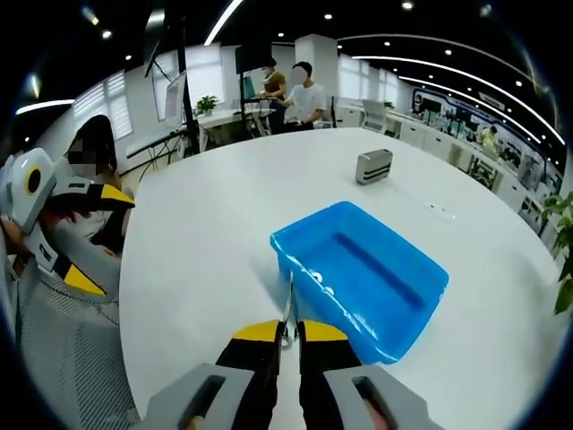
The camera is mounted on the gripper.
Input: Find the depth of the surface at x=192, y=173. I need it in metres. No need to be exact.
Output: 0.48 m or so.
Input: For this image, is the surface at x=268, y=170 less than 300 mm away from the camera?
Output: no
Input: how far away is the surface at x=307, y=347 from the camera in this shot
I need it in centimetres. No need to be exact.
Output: Roughly 7 cm.
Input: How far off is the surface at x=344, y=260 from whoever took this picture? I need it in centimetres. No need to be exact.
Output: About 23 cm from the camera.
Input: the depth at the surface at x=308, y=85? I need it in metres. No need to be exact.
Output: Close to 1.57 m.
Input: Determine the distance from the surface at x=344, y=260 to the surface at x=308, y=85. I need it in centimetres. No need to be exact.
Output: About 208 cm, straight-line.
